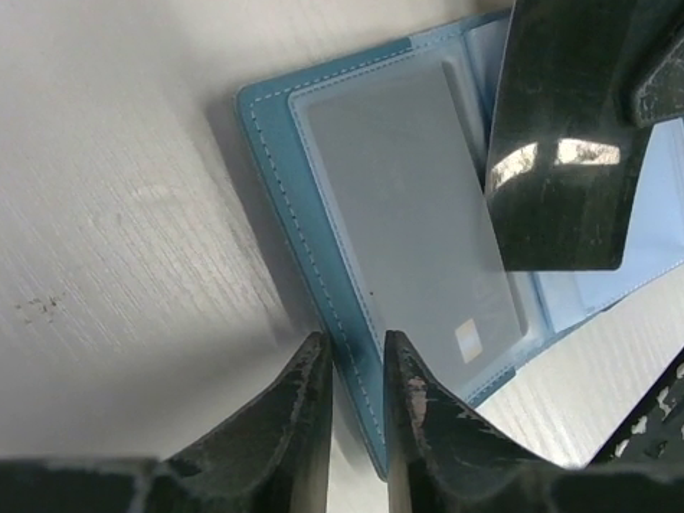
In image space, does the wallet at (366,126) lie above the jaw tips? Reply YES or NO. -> YES
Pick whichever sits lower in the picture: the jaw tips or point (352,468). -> point (352,468)
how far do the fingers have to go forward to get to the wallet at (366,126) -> about 4.3 cm
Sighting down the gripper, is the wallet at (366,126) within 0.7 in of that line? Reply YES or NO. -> NO
